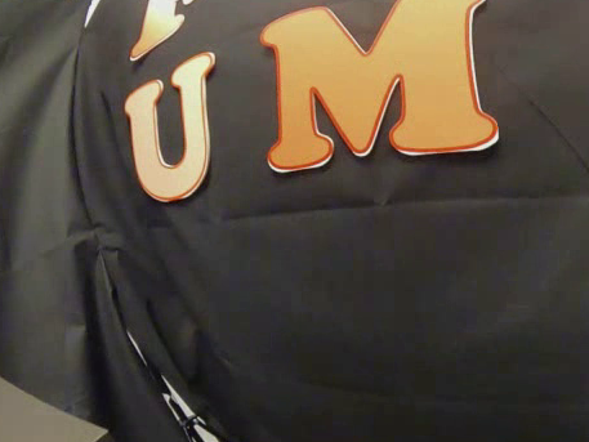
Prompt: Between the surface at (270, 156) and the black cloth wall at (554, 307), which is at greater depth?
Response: the surface at (270, 156)

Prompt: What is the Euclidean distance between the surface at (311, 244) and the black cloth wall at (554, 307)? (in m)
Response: 0.419 m

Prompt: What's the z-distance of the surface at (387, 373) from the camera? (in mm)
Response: 701 mm

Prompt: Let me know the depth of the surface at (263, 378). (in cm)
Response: 91.2 cm

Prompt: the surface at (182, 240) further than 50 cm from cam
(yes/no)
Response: yes

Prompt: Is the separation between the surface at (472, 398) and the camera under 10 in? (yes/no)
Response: no

